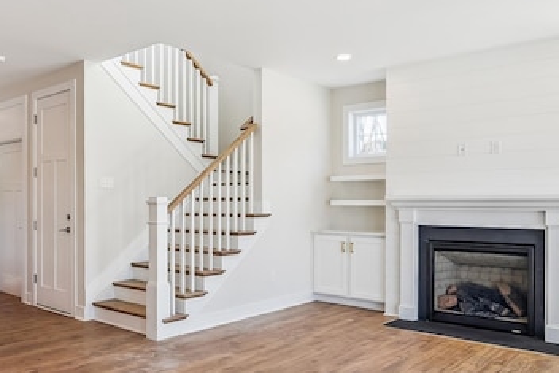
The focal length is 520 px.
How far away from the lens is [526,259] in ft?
16.1

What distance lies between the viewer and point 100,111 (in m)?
5.19

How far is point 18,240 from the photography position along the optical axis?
6.25 metres

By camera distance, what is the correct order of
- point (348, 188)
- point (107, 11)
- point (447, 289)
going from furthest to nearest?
point (348, 188)
point (447, 289)
point (107, 11)

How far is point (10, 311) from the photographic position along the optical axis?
5416 mm

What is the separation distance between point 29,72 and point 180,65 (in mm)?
1753

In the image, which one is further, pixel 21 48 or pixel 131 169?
pixel 131 169

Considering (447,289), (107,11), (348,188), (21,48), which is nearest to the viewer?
(107,11)

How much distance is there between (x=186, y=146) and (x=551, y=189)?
12.4 ft

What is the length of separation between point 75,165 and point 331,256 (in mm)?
3012

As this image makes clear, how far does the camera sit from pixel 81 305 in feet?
16.8

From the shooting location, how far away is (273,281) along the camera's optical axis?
570 centimetres

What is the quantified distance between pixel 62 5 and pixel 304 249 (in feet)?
12.2

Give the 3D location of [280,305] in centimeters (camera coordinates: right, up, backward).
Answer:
(-1, -130, -577)

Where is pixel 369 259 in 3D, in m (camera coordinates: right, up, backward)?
(0.96, -0.79, -5.85)

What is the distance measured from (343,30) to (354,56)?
2.65 ft

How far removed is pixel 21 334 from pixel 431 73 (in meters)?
4.64

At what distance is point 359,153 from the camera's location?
6.46 metres

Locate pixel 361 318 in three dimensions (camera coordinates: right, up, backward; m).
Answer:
(0.81, -1.33, -5.45)

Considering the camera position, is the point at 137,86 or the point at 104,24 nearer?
the point at 104,24

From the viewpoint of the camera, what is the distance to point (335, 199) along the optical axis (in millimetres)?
6534

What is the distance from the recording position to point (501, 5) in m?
3.92

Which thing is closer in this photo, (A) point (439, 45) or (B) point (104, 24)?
(B) point (104, 24)
